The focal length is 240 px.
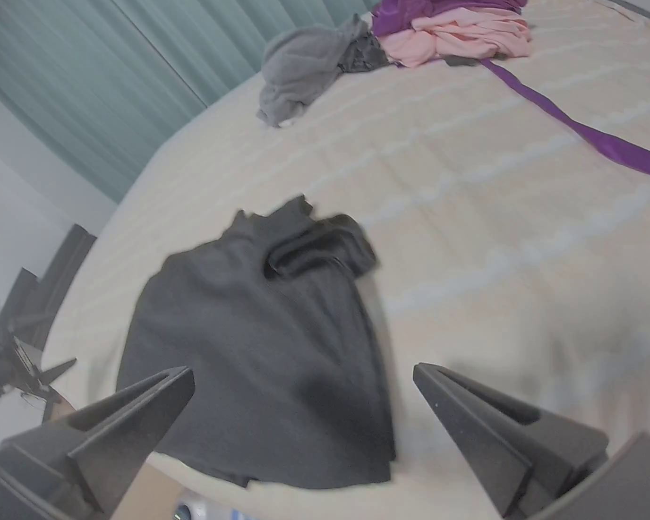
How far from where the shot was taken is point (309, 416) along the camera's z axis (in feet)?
0.415

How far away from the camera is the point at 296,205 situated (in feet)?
0.730

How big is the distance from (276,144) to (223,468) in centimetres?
40.1

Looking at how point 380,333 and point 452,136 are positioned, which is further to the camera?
point 452,136

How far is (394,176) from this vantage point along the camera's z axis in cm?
21.0

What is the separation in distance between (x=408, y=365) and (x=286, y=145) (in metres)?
0.332

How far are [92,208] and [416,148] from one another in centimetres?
286.4

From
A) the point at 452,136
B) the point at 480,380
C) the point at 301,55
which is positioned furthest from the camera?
the point at 301,55

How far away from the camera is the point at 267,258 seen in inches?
7.61

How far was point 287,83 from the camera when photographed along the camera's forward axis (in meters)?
0.362

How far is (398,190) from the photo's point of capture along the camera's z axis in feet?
0.653

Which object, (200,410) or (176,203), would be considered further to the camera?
(176,203)

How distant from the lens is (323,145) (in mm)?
292

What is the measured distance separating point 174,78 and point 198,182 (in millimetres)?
1448

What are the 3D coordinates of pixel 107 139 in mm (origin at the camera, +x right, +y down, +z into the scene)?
(-1780, -997, 1418)

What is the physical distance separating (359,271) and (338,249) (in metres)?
0.022

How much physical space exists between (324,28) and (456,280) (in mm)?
506

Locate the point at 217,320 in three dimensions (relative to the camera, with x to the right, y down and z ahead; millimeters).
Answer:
(-90, 53, 193)

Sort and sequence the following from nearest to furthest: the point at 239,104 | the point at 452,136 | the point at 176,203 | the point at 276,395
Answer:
the point at 276,395 < the point at 452,136 < the point at 176,203 < the point at 239,104

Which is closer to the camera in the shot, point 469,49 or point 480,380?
point 480,380

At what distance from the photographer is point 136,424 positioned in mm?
51

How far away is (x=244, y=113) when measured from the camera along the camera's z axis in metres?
0.593

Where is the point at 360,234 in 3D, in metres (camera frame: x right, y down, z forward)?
(0.027, -0.019, 0.184)
